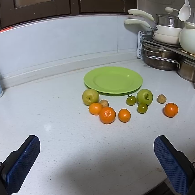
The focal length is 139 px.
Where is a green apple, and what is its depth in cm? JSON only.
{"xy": [144, 96], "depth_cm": 37.4}
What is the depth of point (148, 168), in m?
0.232
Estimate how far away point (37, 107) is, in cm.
40.9
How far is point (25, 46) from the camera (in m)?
0.498
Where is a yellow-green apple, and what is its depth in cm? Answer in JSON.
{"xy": [90, 96], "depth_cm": 38.6}
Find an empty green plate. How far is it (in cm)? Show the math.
Location: (113, 80)
Edges: (83, 79), (142, 81)
Size in the image = √((142 − 83)² + (81 − 79)²) = 59 px
Real size ≈ 22.1 cm
Distance = focal length × real size / size in the image = 139 × 22.1 / 59 = 52.1 cm
